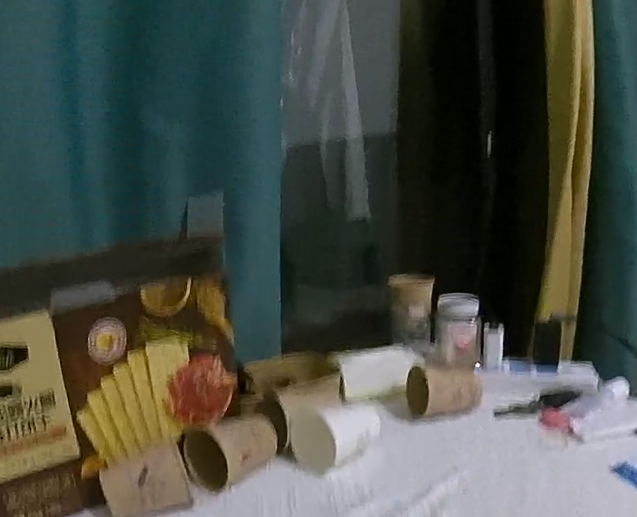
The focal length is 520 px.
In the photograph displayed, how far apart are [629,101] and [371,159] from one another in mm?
759

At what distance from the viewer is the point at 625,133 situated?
1.056 metres

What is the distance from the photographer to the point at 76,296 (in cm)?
46.0

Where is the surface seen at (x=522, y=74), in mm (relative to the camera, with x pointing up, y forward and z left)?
(504, 1206, -496)

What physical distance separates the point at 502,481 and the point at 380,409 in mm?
232

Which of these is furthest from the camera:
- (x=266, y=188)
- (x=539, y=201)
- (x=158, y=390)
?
(x=539, y=201)

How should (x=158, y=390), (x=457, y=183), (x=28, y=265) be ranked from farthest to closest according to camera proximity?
(x=457, y=183) → (x=158, y=390) → (x=28, y=265)

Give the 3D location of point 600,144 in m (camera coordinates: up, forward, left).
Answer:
(0.312, 1.096, -0.653)

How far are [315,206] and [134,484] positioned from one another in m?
1.205

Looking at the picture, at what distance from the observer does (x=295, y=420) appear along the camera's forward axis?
0.541 metres

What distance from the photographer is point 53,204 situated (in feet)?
1.799

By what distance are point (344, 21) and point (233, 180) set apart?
109.6 cm

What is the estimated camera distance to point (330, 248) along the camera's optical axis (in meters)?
1.589

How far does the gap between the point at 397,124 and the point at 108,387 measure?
118.2cm

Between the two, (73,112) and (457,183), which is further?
(457,183)

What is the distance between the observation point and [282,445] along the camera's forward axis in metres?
0.559

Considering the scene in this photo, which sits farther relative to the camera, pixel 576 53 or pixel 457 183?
pixel 457 183

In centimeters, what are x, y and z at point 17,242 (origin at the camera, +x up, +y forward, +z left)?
(4.0, 52.0, 34.2)

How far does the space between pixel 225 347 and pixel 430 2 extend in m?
1.216

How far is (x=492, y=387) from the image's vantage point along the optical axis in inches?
27.80

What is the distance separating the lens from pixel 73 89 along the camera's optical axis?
55.2 cm

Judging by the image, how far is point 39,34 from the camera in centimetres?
50.0
